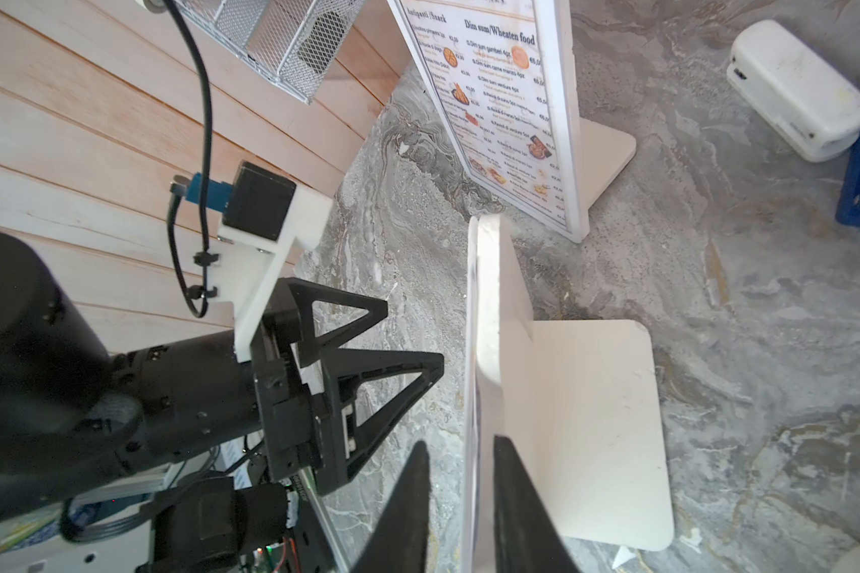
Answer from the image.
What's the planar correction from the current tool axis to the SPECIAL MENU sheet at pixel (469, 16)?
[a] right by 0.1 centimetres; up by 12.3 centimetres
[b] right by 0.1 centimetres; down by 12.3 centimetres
[a] right by 0.1 centimetres; up by 12.3 centimetres
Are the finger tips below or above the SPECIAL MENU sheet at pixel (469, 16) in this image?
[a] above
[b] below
[b] below
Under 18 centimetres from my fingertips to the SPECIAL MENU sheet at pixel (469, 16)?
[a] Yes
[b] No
[b] No
